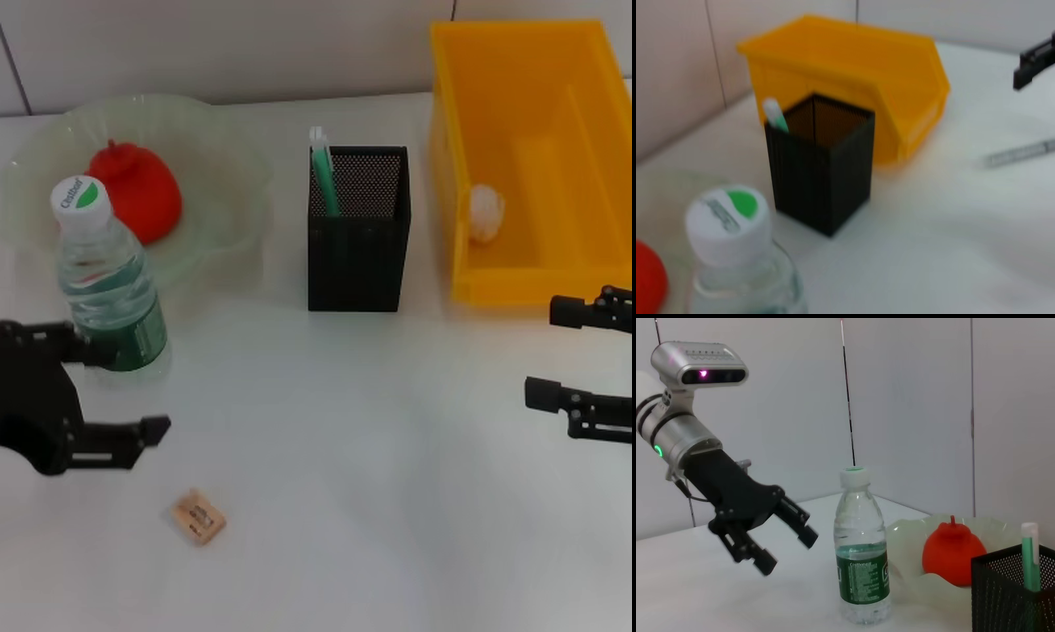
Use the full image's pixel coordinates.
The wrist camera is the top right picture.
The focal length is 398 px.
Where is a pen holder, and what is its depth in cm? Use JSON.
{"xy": [822, 163], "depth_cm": 32.4}
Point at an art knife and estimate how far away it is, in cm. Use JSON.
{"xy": [1018, 153], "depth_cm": 47.0}
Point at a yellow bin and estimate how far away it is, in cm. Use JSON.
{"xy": [845, 78], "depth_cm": 39.9}
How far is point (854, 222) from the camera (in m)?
0.39
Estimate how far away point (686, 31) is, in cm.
48.4
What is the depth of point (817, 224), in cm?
37.3
